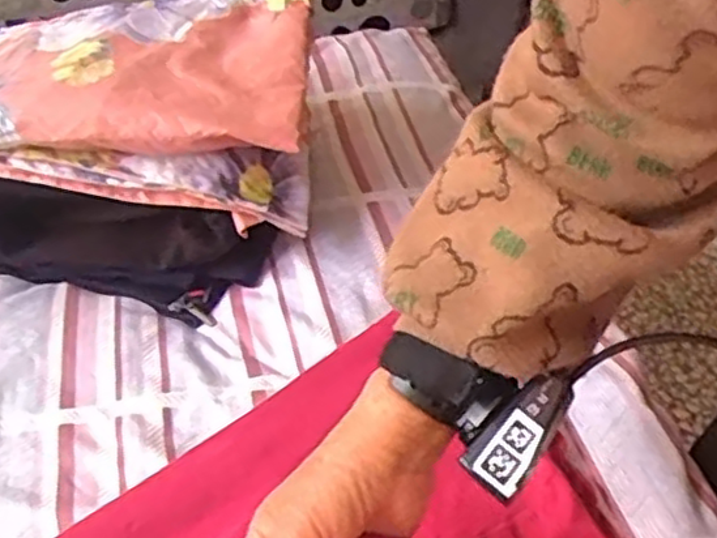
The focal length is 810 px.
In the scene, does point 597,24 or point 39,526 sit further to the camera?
point 39,526

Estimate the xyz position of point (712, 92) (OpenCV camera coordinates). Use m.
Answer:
(0.143, -0.072, 0.331)

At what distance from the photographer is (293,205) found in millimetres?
720

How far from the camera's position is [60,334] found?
70.8 centimetres

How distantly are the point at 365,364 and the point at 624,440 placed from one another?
0.664 feet

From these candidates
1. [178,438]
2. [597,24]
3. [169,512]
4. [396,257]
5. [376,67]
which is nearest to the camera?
[597,24]

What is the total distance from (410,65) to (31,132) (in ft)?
1.712

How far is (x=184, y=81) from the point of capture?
0.676 m

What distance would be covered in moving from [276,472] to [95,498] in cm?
13.1

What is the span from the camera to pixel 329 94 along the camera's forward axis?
3.136 feet

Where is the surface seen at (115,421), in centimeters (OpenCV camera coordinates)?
(-19.1, 11.9, 63.7)

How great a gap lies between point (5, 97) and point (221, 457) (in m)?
0.339

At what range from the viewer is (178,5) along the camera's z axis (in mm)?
759

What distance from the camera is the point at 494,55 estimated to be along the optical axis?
1.822 metres

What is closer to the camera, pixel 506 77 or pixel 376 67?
pixel 506 77

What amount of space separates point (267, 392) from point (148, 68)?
28.9 cm

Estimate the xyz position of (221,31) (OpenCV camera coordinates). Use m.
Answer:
(-0.126, -0.217, 0.732)

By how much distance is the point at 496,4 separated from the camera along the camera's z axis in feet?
5.780

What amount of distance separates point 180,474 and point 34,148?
28.9 cm

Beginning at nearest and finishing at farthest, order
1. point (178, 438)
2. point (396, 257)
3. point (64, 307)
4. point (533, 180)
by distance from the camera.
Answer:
point (533, 180) < point (396, 257) < point (178, 438) < point (64, 307)

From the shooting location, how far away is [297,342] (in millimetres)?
700

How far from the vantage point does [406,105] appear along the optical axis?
3.140ft

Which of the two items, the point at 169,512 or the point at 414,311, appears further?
the point at 169,512
